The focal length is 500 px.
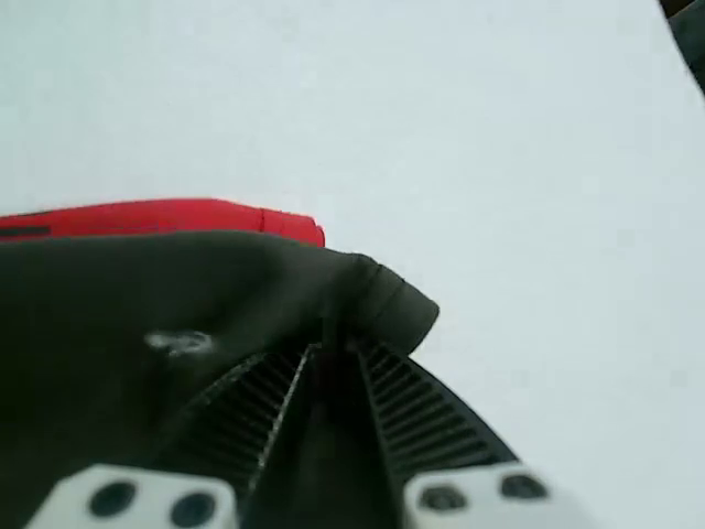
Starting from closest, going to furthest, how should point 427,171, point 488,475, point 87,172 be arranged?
point 488,475 < point 87,172 < point 427,171

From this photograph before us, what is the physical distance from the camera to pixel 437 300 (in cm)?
19.5

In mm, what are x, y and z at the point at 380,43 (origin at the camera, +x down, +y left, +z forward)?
(-106, -8, 238)

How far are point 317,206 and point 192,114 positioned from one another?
6.0cm

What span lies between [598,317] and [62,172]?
0.708ft

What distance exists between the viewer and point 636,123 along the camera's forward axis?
27.3 cm

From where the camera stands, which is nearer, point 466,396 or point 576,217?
point 466,396

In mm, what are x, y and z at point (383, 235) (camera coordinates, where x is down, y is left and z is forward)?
(-12, -8, 199)

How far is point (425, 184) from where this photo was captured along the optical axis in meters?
0.215

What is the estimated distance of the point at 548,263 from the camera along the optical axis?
0.218 metres

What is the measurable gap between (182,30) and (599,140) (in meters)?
0.207

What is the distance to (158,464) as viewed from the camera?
81 millimetres

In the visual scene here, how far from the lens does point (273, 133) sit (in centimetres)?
20.1

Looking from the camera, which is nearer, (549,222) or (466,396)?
(466,396)

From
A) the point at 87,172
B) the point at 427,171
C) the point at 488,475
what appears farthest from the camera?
the point at 427,171

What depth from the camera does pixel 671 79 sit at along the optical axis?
300mm

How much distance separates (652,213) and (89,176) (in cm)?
25.2

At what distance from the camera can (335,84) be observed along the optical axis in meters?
0.220

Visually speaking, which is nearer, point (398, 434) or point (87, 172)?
point (398, 434)

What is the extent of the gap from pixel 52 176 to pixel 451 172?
154 mm

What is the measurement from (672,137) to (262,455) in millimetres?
290

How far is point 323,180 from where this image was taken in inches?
7.87

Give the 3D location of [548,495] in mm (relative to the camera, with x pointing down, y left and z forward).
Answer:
(35, -28, 75)
